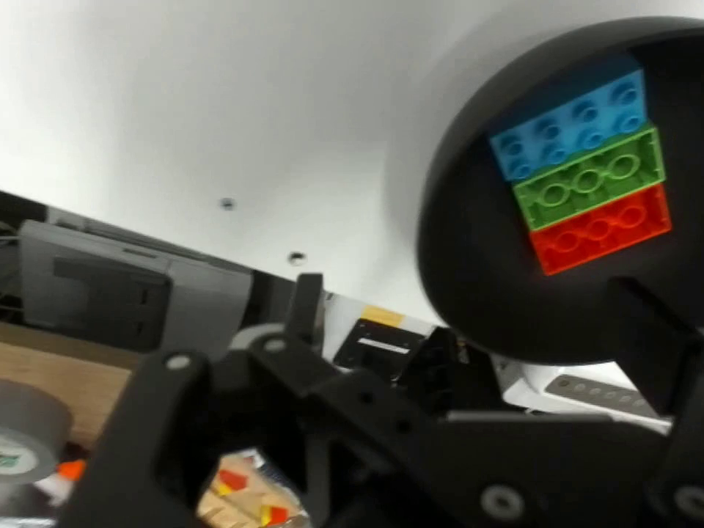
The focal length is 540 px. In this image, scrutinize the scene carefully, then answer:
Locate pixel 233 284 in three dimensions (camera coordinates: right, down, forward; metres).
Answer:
(-0.228, 0.039, 1.045)

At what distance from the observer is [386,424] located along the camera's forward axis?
0.085 m

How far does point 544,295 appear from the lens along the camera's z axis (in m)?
0.295

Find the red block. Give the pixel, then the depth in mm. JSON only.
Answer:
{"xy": [601, 228], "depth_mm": 267}

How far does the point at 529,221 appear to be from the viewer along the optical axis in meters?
0.261

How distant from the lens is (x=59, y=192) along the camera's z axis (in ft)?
0.891

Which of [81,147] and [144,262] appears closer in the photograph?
[81,147]

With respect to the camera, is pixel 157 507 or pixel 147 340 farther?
pixel 147 340

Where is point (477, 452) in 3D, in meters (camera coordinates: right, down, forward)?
(0.018, 0.027, 0.076)

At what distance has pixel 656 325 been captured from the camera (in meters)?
0.132

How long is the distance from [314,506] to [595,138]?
201mm

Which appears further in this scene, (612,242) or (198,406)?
(612,242)

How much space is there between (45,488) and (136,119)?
501mm

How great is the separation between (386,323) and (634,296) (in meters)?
0.983

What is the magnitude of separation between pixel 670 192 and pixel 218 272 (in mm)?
866

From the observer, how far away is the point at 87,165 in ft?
0.860

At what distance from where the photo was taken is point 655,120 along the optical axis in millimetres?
242

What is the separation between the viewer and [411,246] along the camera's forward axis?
0.296 m
